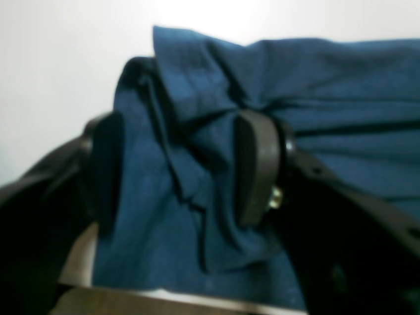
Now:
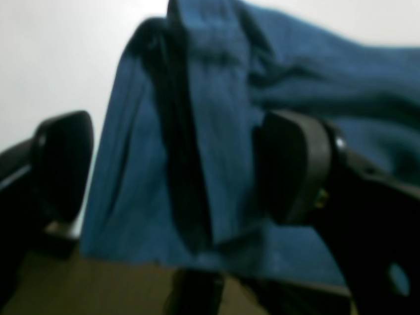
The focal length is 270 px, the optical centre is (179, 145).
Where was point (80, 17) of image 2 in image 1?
[101, 96]
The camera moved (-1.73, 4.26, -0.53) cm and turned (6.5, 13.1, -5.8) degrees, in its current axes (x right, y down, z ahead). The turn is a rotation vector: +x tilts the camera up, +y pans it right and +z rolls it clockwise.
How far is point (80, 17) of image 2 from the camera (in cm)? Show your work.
In image 1: (101, 96)
Lens distortion: small
Without the rotation = (101, 96) rotated by (-6.5, -13.1, 5.8) degrees = (35, 113)
Parallax in y = 113 − 17 = 96 px
Pixels from centre = 113 − 145 = -32 px
Depth = (focal length × move down − pixels from centre × move ahead) / parallax = (270 × 4.26 − (-32) × (-0.53)) / 96 = (1150.2 − 16.96) / 96 = 1133.24 / 96 = 11.8 cm
